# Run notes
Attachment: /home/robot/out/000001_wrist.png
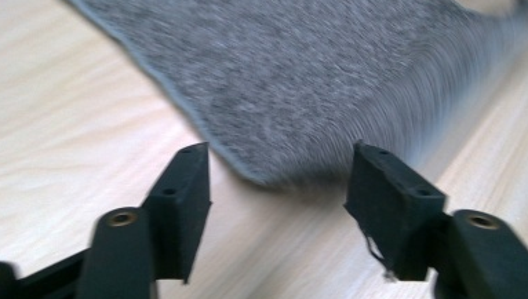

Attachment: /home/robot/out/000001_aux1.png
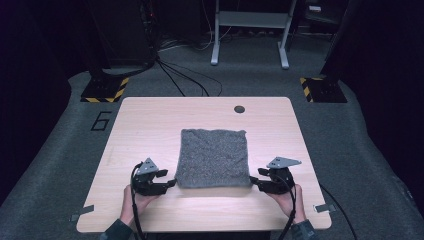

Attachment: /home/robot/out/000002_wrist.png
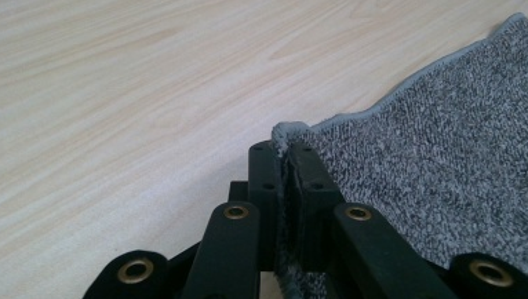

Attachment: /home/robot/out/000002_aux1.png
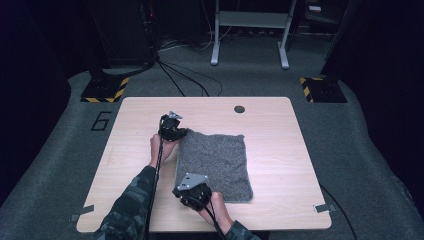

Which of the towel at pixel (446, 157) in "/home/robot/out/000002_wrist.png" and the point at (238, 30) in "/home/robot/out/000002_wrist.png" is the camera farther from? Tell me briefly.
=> The point at (238, 30) in "/home/robot/out/000002_wrist.png", I'd say.
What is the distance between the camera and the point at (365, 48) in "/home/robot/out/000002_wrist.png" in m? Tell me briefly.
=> About 0.204 m from the camera.
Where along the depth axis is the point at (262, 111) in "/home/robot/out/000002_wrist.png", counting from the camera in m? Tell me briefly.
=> About 0.173 m from the camera.
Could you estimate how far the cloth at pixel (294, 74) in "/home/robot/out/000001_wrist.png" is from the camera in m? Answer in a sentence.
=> I'd estimate 0.208 m.
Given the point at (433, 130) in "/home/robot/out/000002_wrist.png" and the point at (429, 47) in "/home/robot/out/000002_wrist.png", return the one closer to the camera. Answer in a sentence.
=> It looks like the point at (433, 130) in "/home/robot/out/000002_wrist.png" is nearer.
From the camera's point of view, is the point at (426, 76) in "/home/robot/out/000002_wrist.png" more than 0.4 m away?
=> No
